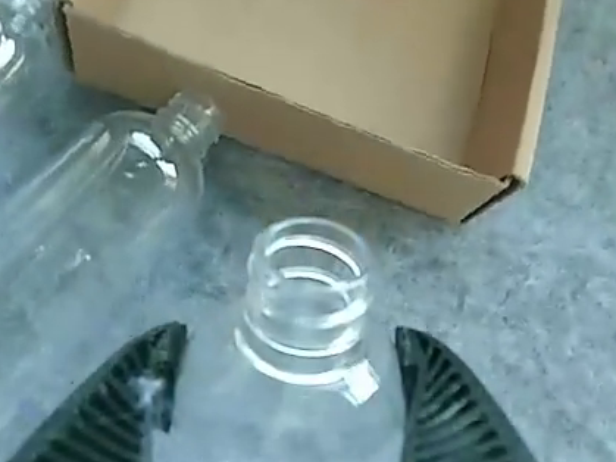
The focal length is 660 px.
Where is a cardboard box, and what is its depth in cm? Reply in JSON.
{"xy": [397, 87], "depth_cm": 25.8}
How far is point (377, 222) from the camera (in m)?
0.236
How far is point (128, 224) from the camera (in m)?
0.217
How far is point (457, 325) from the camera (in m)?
0.230
